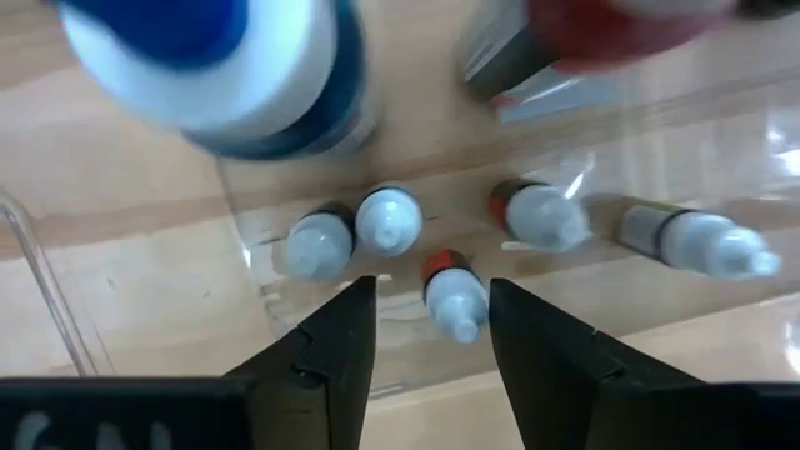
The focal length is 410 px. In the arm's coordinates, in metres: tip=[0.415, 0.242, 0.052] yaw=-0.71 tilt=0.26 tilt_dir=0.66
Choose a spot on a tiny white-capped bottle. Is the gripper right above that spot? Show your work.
Tiny white-capped bottle: pixel (693, 239)
Spot straight below the gripper: (440, 299)
Offset right in the image ≈ 0.067 m
Offset up in the image ≈ 0.015 m
Image right, in the arm's axes = (cos(yaw), sin(yaw)) = (cos(-0.71), sin(-0.71)) = (0.758, -0.652)
Image up, in the arm's axes = (-sin(yaw), cos(yaw)) = (0.652, 0.758)
Move = offset right × image right + offset up × image up = 0.067 × (0.758, -0.652) + 0.015 × (0.652, 0.758) = (0.061, -0.032) m
Goal = tip + move = (0.415, 0.242) + (0.061, -0.032) = (0.476, 0.210) m
Distance to move = √(0.061² + (-0.032)²) = 0.069 m
Lined up (within 0.02 m)? 0.069 ≥ 0.02, so no
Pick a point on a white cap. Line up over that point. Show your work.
White cap: pixel (390, 211)
Spot straight below the gripper: (440, 299)
Offset right in the image ≈ -0.013 m
Offset up in the image ≈ 0.023 m
Image right, in the arm's axes = (cos(yaw), sin(yaw)) = (cos(-0.71), sin(-0.71)) = (0.758, -0.652)
Image up, in the arm's axes = (-sin(yaw), cos(yaw)) = (0.652, 0.758)
Move = offset right × image right + offset up × image up = -0.013 × (0.758, -0.652) + 0.023 × (0.652, 0.758) = (0.005, 0.026) m
Goal = tip + move = (0.415, 0.242) + (0.005, 0.026) = (0.420, 0.268) m
Distance to move = √(0.005² + 0.026²) = 0.026 m
Lined up to begin with (within 0.02 m)? 0.026 ≥ 0.02, so no
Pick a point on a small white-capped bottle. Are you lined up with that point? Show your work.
Small white-capped bottle: pixel (320, 239)
Spot straight below the gripper: (440, 299)
Offset right in the image ≈ -0.031 m
Offset up in the image ≈ 0.017 m
Image right, in the arm's axes = (cos(yaw), sin(yaw)) = (cos(-0.71), sin(-0.71)) = (0.758, -0.652)
Image up, in the arm's axes = (-sin(yaw), cos(yaw)) = (0.652, 0.758)
Move = offset right × image right + offset up × image up = -0.031 × (0.758, -0.652) + 0.017 × (0.652, 0.758) = (-0.012, 0.033) m
Goal = tip + move = (0.415, 0.242) + (-0.012, 0.033) = (0.403, 0.275) m
Distance to move = √((-0.012)² + 0.033²) = 0.035 m
Lined up (within 0.02 m)? 0.035 ≥ 0.02, so no
